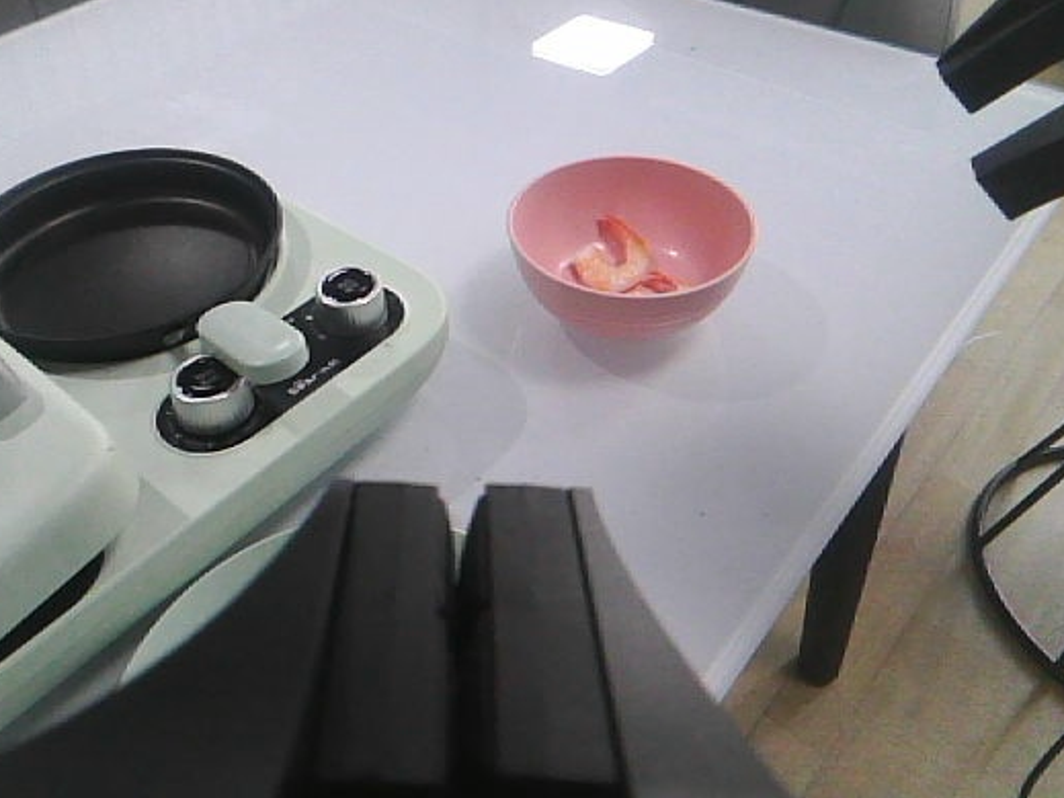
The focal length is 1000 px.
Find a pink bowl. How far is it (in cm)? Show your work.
Pixel: (700, 230)
Edges: (513, 247), (753, 247)
Apparent size = 753 - 513 = 240 px
True size ≈ 12.7 cm
Distance from the camera = focal length * true size / apparent size = 1000 * 12.7 / 240 = 52.9 cm
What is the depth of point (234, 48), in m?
0.869
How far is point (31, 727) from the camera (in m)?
0.397
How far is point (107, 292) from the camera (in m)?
0.530
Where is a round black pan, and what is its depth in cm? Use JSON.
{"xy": [99, 261], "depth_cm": 55.2}
